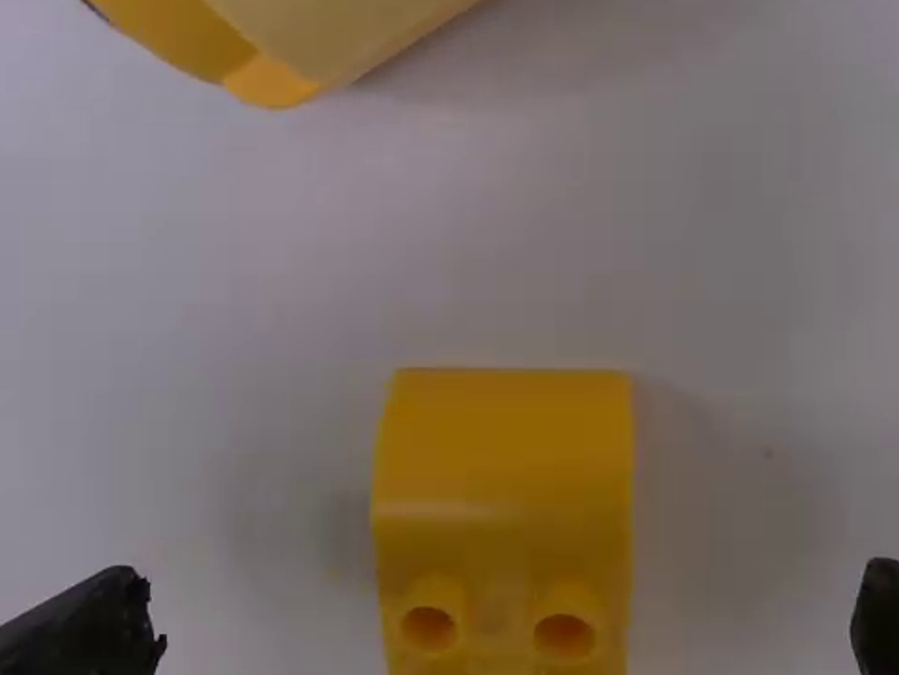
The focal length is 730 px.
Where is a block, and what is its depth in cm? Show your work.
Position in the image: (505, 479)
Edges: (378, 564), (633, 568)
Size in the image = √((633 − 378)² + (568 − 564)²) = 255 px
Real size ≈ 3.0 cm
Depth = focal length × real size ÷ size in the image = 730 × 3.0 ÷ 255 = 8.6 cm
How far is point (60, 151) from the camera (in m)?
0.095
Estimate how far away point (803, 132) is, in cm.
8.3
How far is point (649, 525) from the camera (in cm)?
10.6
